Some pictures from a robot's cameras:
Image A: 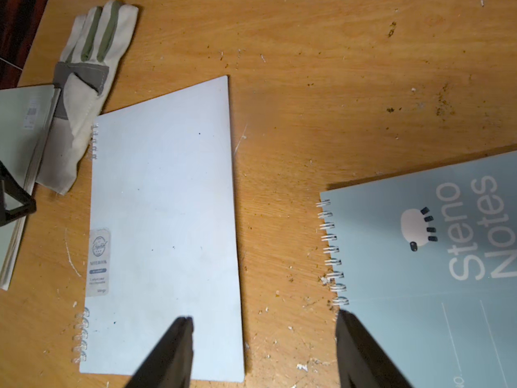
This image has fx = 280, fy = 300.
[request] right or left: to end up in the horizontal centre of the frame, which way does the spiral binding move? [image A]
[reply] right
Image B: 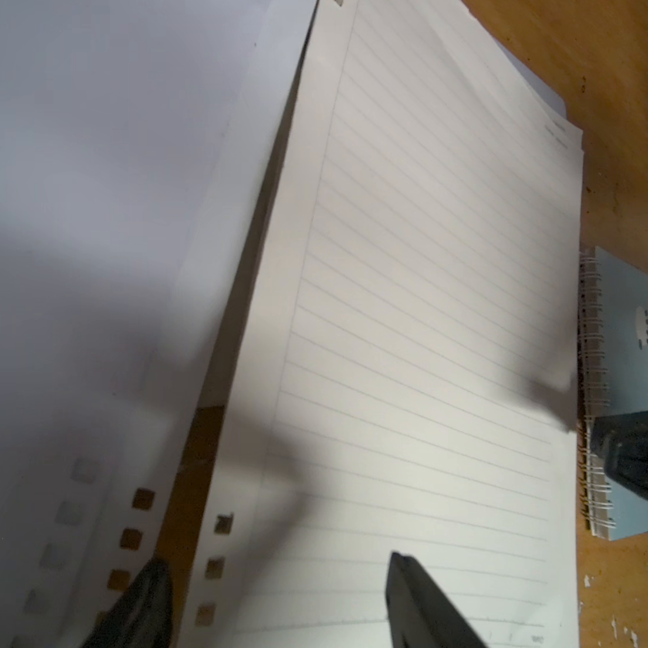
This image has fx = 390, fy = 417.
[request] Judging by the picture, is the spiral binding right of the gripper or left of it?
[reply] right
